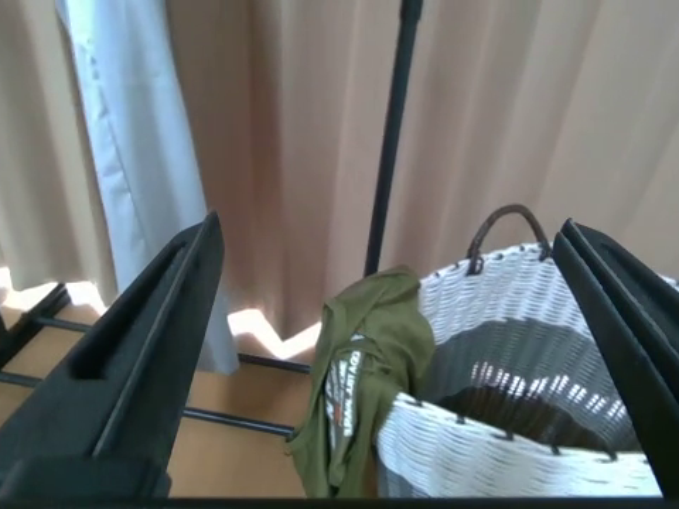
**From where the camera sits, does pixel (x=340, y=455) lie nearer than pixel (x=453, y=299)? Answer yes or no.**
Yes.

**How far would I have to move to get from pixel (x=467, y=126) to pixel (x=340, y=455) in a straight line (mm)? A rough figure will do.**
613

**the depth at pixel (x=467, y=126) (mm)? A rough figure will do.**
823

